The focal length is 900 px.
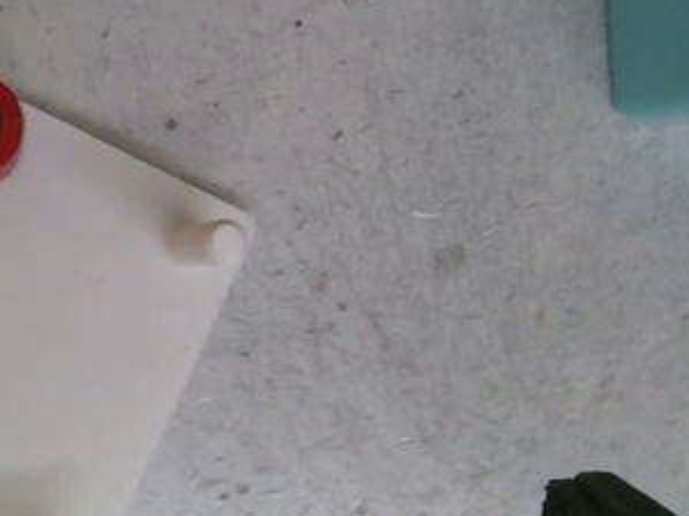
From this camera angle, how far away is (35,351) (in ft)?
0.983

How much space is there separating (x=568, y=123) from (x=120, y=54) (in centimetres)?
18.5

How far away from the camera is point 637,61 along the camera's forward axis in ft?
1.203

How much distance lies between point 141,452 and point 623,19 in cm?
25.4

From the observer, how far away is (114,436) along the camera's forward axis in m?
0.310

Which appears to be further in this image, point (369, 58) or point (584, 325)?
point (584, 325)

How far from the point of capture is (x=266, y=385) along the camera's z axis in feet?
1.104

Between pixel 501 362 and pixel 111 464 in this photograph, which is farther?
pixel 501 362

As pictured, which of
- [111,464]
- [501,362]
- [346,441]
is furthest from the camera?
[501,362]

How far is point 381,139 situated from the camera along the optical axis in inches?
13.92

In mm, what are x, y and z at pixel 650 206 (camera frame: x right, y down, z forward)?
(128, -22, 394)

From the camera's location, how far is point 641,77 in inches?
14.39

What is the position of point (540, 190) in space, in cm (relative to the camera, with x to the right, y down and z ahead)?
(7.9, -2.8, 37.6)

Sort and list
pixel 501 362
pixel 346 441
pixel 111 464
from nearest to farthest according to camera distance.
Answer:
pixel 111 464, pixel 346 441, pixel 501 362

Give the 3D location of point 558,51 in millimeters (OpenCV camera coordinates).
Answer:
(88, -86, 381)

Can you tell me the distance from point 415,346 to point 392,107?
0.094m

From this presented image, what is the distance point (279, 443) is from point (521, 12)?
0.199 meters

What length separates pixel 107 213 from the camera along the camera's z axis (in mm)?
306

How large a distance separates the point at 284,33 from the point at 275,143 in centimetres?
4.3

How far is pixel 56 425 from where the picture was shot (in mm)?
303

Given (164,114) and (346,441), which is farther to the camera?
(346,441)

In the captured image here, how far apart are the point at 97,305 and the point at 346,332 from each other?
3.77 inches

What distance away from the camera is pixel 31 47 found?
1.009ft
